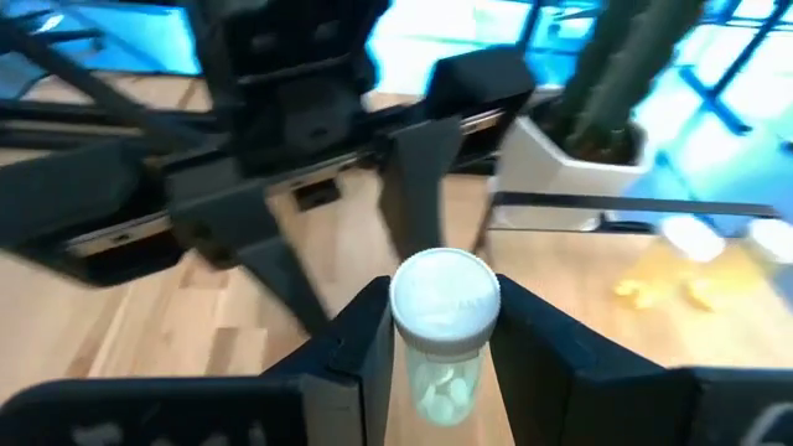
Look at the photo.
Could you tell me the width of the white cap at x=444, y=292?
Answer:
2.4 cm
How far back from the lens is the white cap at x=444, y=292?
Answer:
9.2 cm
